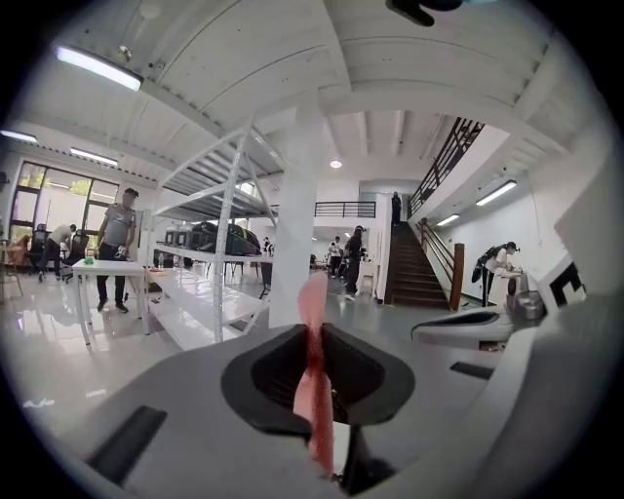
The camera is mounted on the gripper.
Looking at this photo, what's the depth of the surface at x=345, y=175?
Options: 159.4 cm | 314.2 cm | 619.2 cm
619.2 cm
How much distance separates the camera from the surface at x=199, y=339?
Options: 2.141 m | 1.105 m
1.105 m
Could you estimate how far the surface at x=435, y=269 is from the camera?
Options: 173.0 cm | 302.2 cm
302.2 cm
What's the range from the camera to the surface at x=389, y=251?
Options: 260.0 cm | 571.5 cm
260.0 cm
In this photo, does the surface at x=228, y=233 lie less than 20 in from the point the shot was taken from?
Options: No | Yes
No
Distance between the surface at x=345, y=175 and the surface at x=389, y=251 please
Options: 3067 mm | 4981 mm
4981 mm
